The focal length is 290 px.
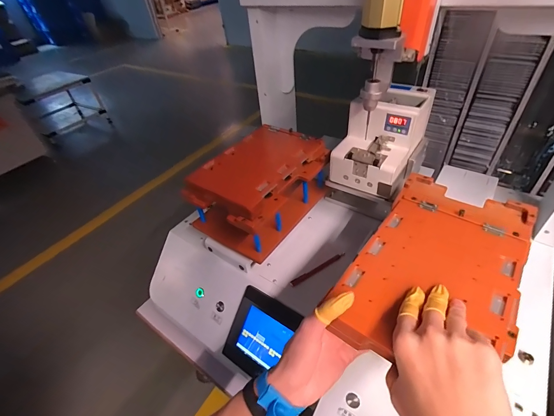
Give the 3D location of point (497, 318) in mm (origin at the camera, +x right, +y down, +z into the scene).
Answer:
(226, 113, 297)

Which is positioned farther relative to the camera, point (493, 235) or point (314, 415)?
point (314, 415)

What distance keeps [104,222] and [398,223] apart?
175.1 centimetres

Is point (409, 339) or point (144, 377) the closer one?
point (409, 339)

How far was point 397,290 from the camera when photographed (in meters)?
0.330

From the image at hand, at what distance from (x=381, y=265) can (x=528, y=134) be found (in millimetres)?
1081

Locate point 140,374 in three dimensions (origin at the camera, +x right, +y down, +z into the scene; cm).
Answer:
(-49.3, 60.1, 104.9)

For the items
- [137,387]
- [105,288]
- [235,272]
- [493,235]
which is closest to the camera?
[493,235]

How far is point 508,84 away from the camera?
1.025m

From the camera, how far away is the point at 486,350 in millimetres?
221

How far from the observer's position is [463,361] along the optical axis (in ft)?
0.716

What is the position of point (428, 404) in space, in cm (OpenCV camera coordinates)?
(11.2, 14.6, 21.6)

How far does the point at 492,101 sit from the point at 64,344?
69.71 inches

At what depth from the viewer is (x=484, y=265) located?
34.4 centimetres

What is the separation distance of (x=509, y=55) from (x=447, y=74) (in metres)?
0.181

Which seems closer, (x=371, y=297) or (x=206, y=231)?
(x=371, y=297)

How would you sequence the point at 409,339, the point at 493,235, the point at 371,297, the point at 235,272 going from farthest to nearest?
the point at 235,272 → the point at 493,235 → the point at 371,297 → the point at 409,339

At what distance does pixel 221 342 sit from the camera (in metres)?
0.577

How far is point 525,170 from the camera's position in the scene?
3.512 feet

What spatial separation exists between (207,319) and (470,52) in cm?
120.6

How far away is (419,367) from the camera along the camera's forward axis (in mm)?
230

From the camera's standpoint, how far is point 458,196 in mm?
661

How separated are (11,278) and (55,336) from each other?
0.592m
